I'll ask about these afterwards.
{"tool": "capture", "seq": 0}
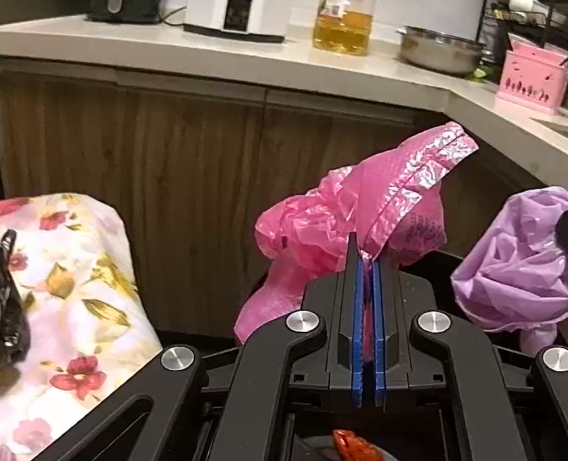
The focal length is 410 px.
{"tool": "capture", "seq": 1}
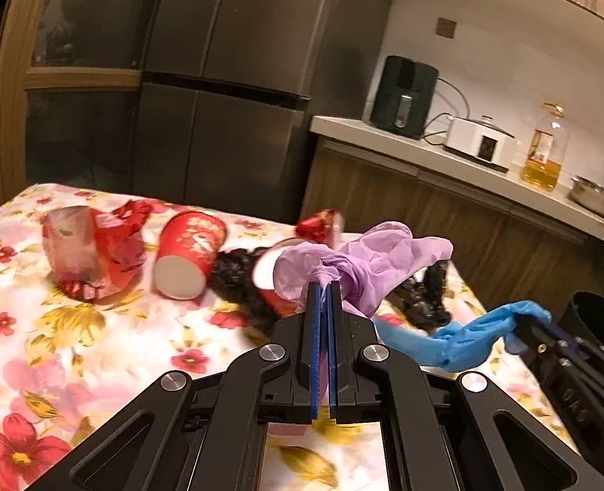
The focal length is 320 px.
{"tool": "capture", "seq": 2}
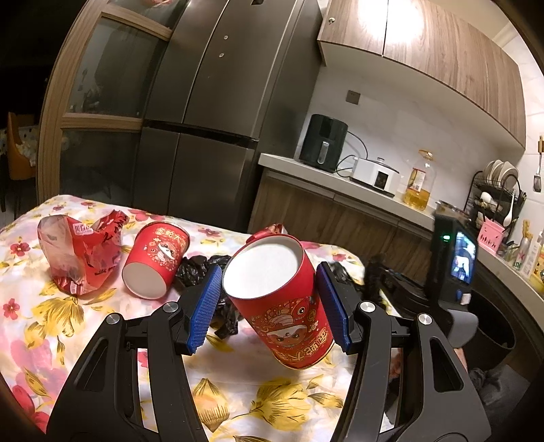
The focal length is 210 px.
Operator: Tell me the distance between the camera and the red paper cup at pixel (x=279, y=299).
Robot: 9.4 centimetres
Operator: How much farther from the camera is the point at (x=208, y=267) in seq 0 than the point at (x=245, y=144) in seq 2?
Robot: 14.2 centimetres
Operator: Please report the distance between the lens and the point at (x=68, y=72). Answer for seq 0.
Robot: 64.7 centimetres
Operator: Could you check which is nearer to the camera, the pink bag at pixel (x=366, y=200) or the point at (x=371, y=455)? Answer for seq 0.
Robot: the pink bag at pixel (x=366, y=200)
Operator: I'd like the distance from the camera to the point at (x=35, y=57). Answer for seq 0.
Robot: 61.6 centimetres
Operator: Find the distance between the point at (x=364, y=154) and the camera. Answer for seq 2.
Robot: 116.2 centimetres
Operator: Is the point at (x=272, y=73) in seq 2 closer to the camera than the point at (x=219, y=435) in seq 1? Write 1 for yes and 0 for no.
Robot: 0
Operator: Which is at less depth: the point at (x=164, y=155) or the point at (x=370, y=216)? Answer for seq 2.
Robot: the point at (x=370, y=216)
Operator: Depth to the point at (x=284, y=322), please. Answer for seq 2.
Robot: 10.1 centimetres
